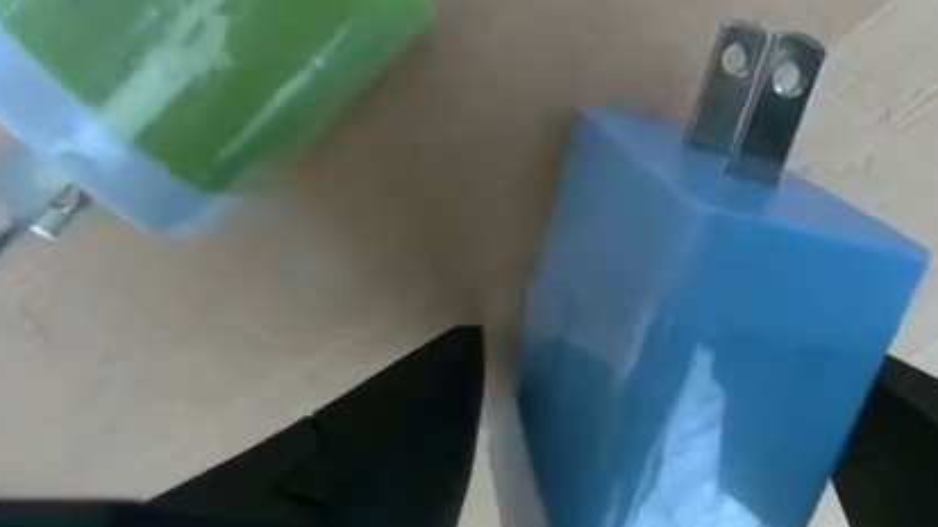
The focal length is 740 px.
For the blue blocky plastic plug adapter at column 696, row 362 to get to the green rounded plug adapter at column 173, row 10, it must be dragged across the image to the left.
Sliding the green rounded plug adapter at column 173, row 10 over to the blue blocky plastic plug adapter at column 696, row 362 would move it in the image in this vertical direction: down.
